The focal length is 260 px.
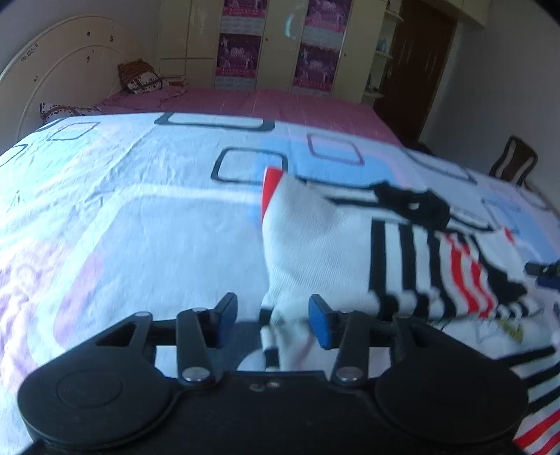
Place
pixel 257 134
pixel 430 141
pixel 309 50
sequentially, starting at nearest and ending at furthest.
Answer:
1. pixel 257 134
2. pixel 309 50
3. pixel 430 141

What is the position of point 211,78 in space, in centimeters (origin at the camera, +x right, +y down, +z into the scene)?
(-56.9, -144.0, 198.9)

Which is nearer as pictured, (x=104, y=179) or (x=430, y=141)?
(x=104, y=179)

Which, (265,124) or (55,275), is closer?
(55,275)

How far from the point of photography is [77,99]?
0.89 meters

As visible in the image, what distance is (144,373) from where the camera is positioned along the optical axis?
0.177ft

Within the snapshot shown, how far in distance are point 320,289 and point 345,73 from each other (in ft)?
8.16

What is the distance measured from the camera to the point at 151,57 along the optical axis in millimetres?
1616

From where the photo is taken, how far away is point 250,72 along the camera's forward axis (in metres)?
1.99

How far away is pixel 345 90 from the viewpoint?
213.9cm

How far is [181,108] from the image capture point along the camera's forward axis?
126.5 centimetres

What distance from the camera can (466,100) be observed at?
201.4 centimetres

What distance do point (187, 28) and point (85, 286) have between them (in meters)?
2.44

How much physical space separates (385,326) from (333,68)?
2.52 m

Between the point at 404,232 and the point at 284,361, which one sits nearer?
the point at 284,361

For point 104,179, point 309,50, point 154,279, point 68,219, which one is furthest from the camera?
point 309,50

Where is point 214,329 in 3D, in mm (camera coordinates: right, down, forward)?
(-25, 38, 100)

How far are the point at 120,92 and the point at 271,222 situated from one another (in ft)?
5.58

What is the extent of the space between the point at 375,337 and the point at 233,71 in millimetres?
2454

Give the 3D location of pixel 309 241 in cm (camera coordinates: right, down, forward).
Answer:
(3.2, 0.4, 24.1)

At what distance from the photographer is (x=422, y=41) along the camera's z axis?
196.4 cm

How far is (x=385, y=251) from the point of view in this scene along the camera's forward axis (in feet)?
0.81

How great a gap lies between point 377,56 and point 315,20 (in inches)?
33.39
